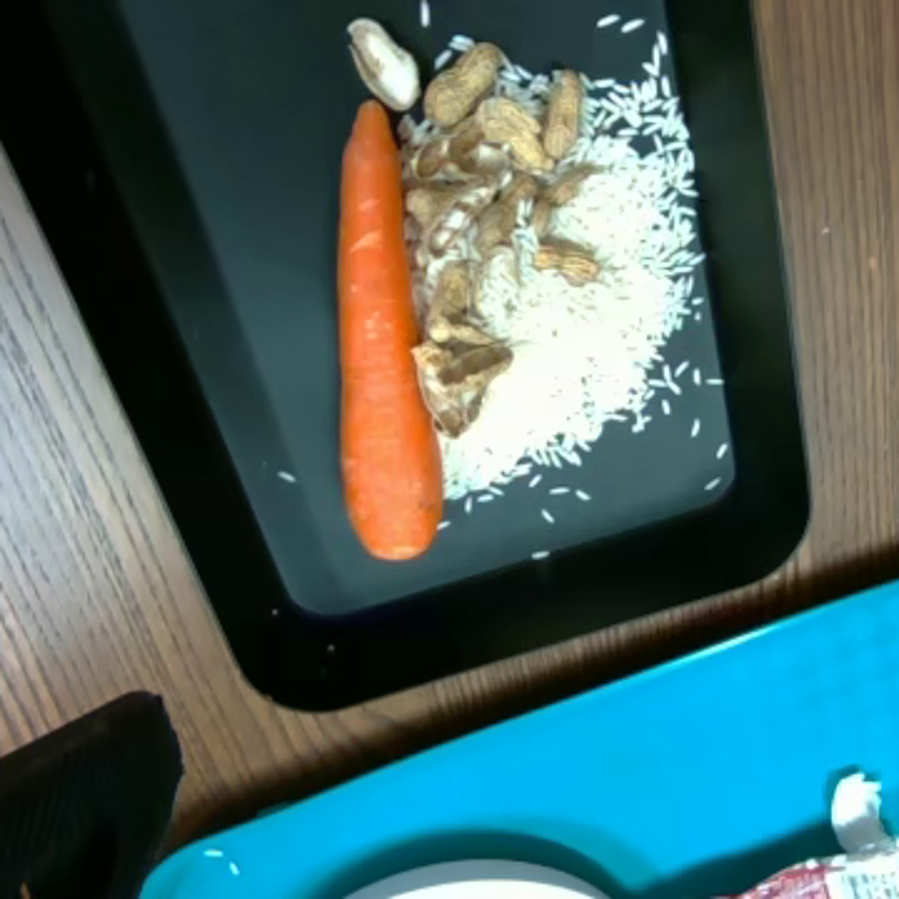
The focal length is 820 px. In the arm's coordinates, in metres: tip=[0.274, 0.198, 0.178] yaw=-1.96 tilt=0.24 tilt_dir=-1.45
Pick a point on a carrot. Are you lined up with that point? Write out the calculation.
Carrot: pixel (388, 428)
Where the gripper would land: (452, 393)
Error right in the picture: about -0.020 m
Error up in the picture: about -0.010 m
Picture right, in the arm's axes = (cos(yaw), sin(yaw)) = (cos(-1.96), sin(-1.96)) = (-0.379, -0.925)
Picture up, in the arm's axes = (-sin(yaw), cos(yaw)) = (0.925, -0.379)
Move = error right * picture right + error up * picture up = -0.020 * (-0.379, -0.925) + (-0.010) * (0.925, -0.379) = (-0.002, 0.022) m
Goal = tip + move = (0.274, 0.198) + (-0.002, 0.022) = (0.272, 0.220) m
Length of the move = sqrt((-0.002)^2 + 0.022^2) = 0.022 m
Lined up (within 0.02 m)? 0.022 >= 0.02, so no
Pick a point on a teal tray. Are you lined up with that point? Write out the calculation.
Teal tray: pixel (648, 787)
Where the gripper would land: (452, 393)
Error right in the picture: about 0.077 m
Error up in the picture: about -0.186 m
Picture right, in the arm's axes = (cos(yaw), sin(yaw)) = (cos(-1.96), sin(-1.96)) = (-0.379, -0.925)
Picture up, in the arm's axes = (-sin(yaw), cos(yaw)) = (0.925, -0.379)
Move = error right * picture right + error up * picture up = 0.077 * (-0.379, -0.925) + (-0.186) * (0.925, -0.379) = (-0.201, -0.001) m
Goal = tip + move = (0.274, 0.198) + (-0.201, -0.001) = (0.073, 0.197) m
Length of the move = sqrt((-0.201)^2 + (-0.001)^2) = 0.201 m
Lined up (within 0.02 m)? 0.201 >= 0.02, so no
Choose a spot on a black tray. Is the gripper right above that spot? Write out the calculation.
Black tray: pixel (171, 103)
Where the gripper would land: (452, 393)
Error right in the picture: about -0.073 m
Error up in the picture: about 0.080 m
Picture right, in the arm's axes = (cos(yaw), sin(yaw)) = (cos(-1.96), sin(-1.96)) = (-0.379, -0.925)
Picture up, in the arm's axes = (-sin(yaw), cos(yaw)) = (0.925, -0.379)
Move = error right * picture right + error up * picture up = -0.073 * (-0.379, -0.925) + 0.080 * (0.925, -0.379) = (0.102, 0.037) m
Goal = tip + move = (0.274, 0.198) + (0.102, 0.037) = (0.376, 0.235) m
Length of the move = sqrt(0.102^2 + 0.037^2) = 0.109 m
Lined up (within 0.02 m)? 0.109 >= 0.02, so no
